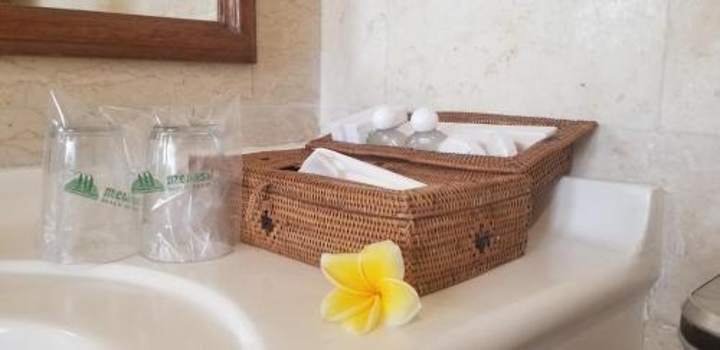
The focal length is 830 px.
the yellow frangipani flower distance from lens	52.1 cm.
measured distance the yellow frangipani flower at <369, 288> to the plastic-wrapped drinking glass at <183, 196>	18.5 cm.
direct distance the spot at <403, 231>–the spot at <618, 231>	21.3 cm.
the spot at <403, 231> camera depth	54.8 cm.
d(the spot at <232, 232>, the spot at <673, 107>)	36.0 cm.
